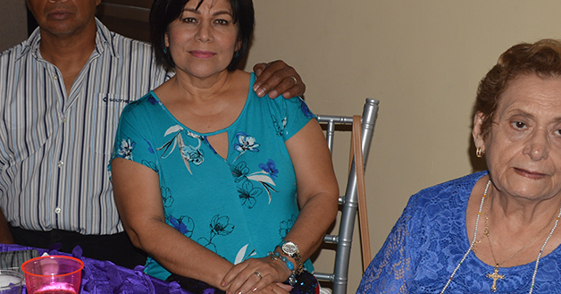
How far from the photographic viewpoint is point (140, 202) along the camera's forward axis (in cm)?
217

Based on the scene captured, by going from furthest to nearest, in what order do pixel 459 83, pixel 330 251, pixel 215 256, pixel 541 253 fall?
pixel 330 251 → pixel 459 83 → pixel 215 256 → pixel 541 253

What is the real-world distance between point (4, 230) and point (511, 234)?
1693 mm

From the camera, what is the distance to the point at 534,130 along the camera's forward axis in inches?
65.0

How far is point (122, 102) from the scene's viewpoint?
8.71 ft

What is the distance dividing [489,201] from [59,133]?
1.55m

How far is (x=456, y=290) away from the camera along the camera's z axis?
169 centimetres

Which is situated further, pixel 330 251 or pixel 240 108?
pixel 330 251

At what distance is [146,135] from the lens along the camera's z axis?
2.23m

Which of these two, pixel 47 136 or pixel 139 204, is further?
pixel 47 136

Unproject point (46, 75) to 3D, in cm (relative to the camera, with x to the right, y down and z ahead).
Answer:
(-87, -27, 265)

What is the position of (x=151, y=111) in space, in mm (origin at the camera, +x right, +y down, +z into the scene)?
(-406, -113, 2274)

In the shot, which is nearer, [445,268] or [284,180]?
[445,268]

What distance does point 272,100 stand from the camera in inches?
92.6

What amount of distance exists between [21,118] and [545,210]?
181 cm

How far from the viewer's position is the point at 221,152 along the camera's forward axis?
227 centimetres

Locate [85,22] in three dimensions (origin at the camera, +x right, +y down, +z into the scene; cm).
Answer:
(-72, -46, 266)

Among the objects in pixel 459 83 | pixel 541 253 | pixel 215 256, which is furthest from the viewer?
pixel 459 83

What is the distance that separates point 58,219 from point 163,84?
0.68m

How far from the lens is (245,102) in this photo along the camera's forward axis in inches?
92.4

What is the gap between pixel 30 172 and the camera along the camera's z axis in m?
2.61

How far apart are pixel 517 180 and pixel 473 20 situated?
0.86 meters

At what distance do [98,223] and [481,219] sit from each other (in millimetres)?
1419
